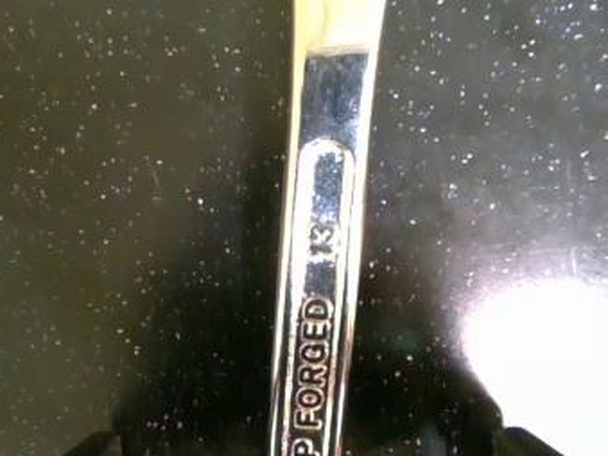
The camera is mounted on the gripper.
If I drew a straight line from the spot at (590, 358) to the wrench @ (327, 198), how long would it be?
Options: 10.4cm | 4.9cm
4.9cm
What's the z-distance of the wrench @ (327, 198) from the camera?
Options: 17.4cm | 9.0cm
9.0cm
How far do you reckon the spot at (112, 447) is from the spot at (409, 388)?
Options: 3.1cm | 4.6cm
4.6cm
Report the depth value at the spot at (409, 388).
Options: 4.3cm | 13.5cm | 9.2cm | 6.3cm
9.2cm
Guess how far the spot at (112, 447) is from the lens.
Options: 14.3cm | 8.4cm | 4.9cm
8.4cm
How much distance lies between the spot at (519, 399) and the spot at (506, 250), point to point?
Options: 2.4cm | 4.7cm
2.4cm
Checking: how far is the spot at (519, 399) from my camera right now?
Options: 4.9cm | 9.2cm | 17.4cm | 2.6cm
9.2cm
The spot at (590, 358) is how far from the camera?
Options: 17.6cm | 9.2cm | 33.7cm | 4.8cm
9.2cm
